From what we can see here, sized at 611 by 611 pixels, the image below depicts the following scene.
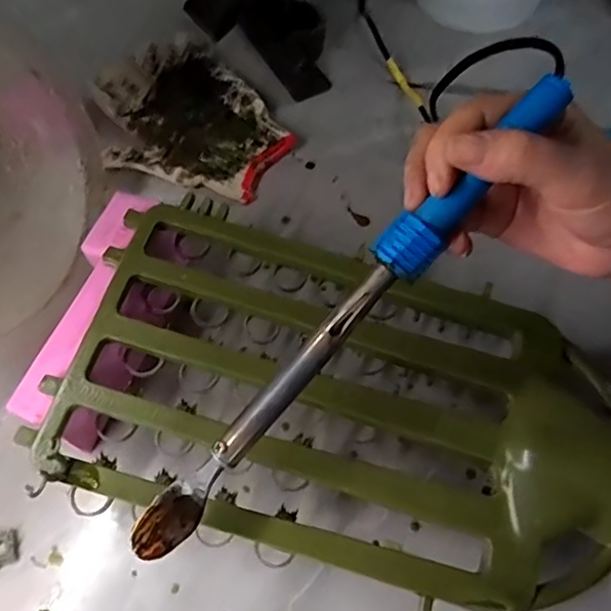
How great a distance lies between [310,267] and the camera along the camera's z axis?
0.379 m

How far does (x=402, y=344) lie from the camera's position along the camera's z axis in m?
0.358

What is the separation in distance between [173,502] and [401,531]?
6.17 inches

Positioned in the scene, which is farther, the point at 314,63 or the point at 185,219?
the point at 314,63

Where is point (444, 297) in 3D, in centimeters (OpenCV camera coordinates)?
(8.7, -0.5, 37.2)

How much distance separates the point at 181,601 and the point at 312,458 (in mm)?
124

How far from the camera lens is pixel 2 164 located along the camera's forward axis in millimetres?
432

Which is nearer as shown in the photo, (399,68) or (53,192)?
(53,192)

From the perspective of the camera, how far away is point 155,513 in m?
0.281

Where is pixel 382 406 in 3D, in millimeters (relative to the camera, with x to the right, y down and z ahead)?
(45, 59, 345)

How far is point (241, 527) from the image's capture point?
12.24 inches

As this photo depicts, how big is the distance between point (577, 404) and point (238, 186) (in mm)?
302

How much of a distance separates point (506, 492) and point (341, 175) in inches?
11.39

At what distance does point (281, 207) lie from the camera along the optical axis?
491 mm

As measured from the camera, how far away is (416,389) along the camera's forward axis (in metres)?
0.406

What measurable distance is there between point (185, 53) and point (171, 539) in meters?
0.457

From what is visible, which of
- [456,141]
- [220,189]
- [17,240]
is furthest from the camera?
[220,189]

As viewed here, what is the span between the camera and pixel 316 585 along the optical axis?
1.166 ft

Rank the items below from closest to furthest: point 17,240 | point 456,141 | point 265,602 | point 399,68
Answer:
point 456,141, point 265,602, point 17,240, point 399,68

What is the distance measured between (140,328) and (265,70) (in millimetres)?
331

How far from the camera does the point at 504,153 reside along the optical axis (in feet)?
0.798

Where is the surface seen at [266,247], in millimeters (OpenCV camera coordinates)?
(-25, -37, 380)

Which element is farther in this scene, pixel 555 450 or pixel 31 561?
pixel 31 561
